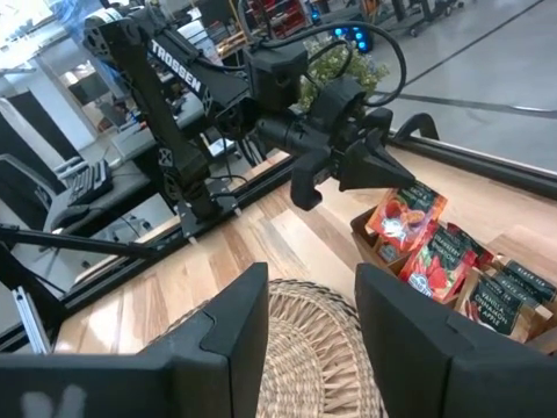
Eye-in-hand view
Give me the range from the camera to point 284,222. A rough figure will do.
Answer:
around 65 cm
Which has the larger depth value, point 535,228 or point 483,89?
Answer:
point 483,89
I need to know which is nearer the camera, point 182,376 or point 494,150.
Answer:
point 182,376
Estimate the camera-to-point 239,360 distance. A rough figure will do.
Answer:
around 7 cm
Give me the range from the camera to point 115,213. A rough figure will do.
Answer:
around 104 cm
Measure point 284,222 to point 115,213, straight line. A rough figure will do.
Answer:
around 60 cm
